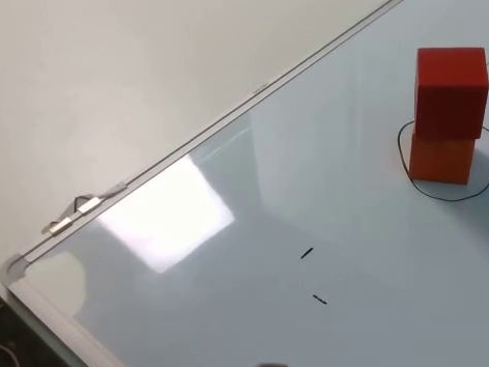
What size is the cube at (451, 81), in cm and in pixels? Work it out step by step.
Physical size ≈ 6.7 cm
Edge pixels: (451, 48), (451, 139)
Size in the image = 139 − 48 = 91 px
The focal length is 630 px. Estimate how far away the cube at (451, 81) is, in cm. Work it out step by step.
Distance = focal length × physical size / size in the image = 630 × 6.7 / 91 = 46.4 cm
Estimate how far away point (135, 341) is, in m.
0.448
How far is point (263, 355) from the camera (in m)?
0.432
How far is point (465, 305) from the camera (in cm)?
44.9
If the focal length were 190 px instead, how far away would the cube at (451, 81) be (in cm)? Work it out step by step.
Distance = focal length × physical size / size in the image = 190 × 6.7 / 91 = 14.0 cm
